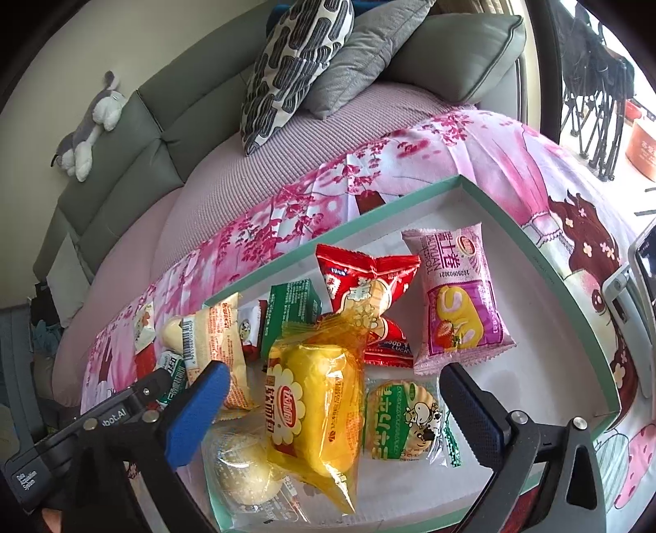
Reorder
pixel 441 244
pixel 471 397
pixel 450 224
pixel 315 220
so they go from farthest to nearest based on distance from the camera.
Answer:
pixel 315 220, pixel 450 224, pixel 441 244, pixel 471 397

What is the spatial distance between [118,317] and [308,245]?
0.526m

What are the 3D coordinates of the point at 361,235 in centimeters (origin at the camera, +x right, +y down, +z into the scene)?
(2.6, -4.9, 22.3)

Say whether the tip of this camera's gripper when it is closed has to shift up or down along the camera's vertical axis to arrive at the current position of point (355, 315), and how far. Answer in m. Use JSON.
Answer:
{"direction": "up", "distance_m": 0.022}

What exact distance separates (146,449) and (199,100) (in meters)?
1.056

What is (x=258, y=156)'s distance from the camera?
0.426m

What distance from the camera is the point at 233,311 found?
0.606 feet

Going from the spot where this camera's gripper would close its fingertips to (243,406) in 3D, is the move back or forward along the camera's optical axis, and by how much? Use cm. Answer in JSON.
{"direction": "forward", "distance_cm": 3.5}

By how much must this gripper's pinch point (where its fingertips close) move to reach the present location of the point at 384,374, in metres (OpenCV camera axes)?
(0.034, 0.020, 0.031)

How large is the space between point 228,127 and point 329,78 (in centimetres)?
50.5

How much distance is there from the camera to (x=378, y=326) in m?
0.139

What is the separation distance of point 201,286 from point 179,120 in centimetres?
83.5

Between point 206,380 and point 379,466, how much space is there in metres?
0.123

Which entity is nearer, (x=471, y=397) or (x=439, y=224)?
(x=471, y=397)

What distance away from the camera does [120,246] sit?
2.381ft

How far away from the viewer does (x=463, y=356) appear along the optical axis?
0.130m

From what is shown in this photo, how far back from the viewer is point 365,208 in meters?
0.258

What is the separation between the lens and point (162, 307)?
0.337 metres

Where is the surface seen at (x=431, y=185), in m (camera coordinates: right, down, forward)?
(0.087, -0.090, 0.196)

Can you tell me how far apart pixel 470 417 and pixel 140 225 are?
1.054 meters

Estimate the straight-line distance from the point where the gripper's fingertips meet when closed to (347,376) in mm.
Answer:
15

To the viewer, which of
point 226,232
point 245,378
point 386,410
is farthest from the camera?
point 226,232

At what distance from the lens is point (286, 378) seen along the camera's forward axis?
0.115 metres

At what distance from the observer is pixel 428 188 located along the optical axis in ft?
0.648

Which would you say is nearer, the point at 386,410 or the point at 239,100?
the point at 386,410

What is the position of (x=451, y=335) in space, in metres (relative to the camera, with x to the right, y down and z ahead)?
(0.068, 0.027, 0.132)
